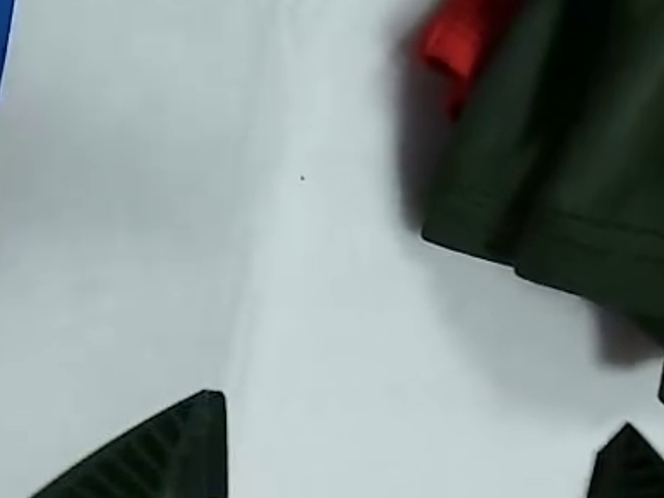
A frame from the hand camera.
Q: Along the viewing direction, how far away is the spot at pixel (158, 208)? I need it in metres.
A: 0.195 metres, roughly.
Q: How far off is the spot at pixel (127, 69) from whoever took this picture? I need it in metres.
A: Close to 0.190 metres.
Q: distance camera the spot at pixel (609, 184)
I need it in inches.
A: It's roughly 7.5 inches from the lens.
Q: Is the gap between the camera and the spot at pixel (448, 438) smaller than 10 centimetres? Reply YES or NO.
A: NO
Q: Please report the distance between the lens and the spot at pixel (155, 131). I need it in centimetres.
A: It's roughly 19.3 centimetres from the lens.
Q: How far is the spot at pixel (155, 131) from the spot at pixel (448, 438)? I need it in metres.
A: I'd say 0.118 metres.
